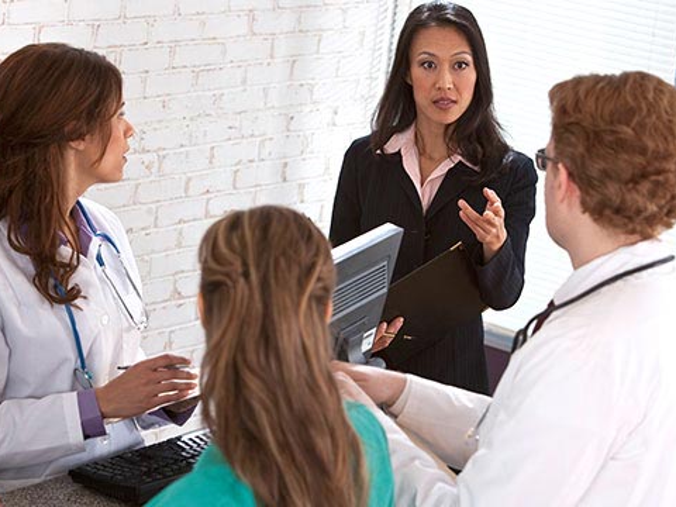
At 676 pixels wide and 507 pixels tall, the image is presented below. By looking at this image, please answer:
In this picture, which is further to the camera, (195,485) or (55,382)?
(55,382)

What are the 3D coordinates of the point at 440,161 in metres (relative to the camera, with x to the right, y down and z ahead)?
(0.25, -0.23, 3.47)

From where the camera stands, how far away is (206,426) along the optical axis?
1.75 meters

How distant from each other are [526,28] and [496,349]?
3.53 feet

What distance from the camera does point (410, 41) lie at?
3.53 metres

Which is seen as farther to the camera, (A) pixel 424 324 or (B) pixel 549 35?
(B) pixel 549 35

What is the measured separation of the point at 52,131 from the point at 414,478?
0.95m

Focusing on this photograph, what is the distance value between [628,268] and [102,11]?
2251 millimetres

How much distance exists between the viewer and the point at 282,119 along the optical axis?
4555 mm

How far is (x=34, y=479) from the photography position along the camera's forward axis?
2.57 m

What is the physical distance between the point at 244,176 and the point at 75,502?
2.21 meters

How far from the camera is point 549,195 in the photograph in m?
2.09

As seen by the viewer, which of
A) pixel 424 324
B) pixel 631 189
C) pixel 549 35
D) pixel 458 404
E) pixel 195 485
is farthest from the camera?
pixel 549 35

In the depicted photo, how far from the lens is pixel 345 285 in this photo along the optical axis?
240 centimetres

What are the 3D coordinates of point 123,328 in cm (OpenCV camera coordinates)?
(-42, 15, 270)

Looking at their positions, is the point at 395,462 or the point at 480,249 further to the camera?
the point at 480,249

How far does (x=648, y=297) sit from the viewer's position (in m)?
2.00

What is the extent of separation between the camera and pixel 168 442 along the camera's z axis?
8.47ft

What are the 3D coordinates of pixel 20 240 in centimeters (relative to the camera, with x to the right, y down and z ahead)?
(-58, -2, 254)

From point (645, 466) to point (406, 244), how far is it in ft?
4.97

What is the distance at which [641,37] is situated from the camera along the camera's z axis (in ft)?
14.4

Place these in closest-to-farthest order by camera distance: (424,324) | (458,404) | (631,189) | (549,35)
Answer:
(631,189) → (458,404) → (424,324) → (549,35)

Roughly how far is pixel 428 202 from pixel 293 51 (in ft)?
4.15
